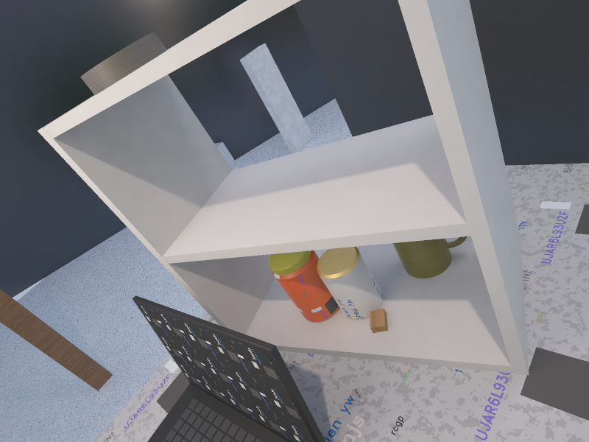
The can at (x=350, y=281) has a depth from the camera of 0.563 metres.
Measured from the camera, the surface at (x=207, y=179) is 0.687 metres away.
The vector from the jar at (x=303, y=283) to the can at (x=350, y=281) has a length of 0.077 metres.
